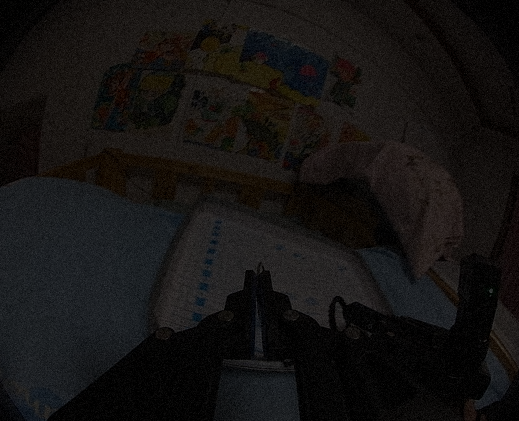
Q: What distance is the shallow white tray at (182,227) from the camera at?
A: ~23.8cm
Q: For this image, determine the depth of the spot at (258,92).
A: ~84.6cm
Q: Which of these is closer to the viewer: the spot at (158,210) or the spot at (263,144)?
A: the spot at (158,210)
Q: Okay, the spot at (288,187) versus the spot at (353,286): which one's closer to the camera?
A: the spot at (353,286)
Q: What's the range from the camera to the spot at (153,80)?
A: ~68.6cm
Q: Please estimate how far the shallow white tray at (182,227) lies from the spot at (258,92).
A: ~91.4cm
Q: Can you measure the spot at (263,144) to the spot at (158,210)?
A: ~81.1cm
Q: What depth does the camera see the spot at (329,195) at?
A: ~91.4cm
